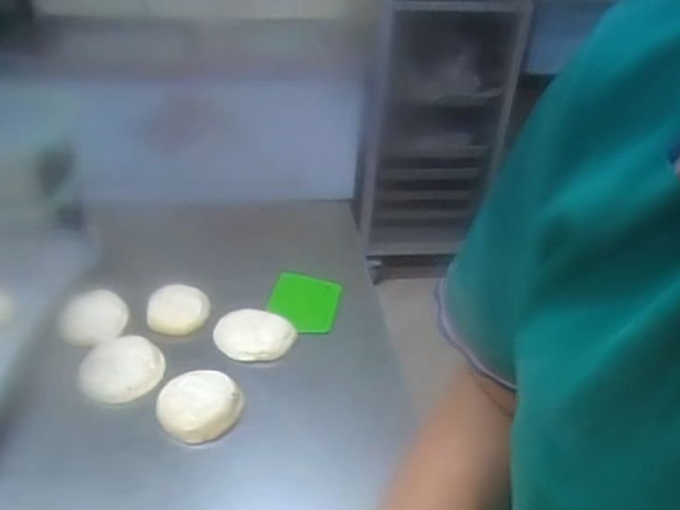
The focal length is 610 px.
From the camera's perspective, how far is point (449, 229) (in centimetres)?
219.5

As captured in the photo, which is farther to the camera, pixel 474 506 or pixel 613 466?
pixel 474 506

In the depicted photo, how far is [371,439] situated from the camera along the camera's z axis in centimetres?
66.7

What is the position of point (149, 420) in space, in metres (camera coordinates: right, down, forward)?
(-0.201, 0.175, 0.637)

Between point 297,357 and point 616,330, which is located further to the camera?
point 297,357

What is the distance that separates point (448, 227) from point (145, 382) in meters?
1.648

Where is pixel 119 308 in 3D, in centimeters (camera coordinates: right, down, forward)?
(-28.4, 6.8, 77.3)

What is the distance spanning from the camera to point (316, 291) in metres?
0.831

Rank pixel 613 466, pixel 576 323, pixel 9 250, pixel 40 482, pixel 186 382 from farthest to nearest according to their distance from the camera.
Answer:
1. pixel 9 250
2. pixel 186 382
3. pixel 40 482
4. pixel 576 323
5. pixel 613 466

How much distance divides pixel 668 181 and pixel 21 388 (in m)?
0.659

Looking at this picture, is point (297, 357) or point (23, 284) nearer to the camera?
point (297, 357)

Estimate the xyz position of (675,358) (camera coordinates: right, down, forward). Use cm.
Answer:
(10.5, 3.3, 20.1)

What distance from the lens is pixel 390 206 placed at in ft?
7.068

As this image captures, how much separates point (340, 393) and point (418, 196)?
1.508 m

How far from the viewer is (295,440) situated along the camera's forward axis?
0.647m

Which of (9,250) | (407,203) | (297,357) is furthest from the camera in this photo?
(407,203)

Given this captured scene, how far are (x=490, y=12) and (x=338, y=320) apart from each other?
126.2cm

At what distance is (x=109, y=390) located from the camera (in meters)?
0.665

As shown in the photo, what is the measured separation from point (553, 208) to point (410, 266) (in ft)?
6.471

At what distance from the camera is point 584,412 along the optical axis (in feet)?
0.712

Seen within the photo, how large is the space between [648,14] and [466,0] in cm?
157.5

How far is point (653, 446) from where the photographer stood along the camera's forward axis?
20.1cm

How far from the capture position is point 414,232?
7.192ft
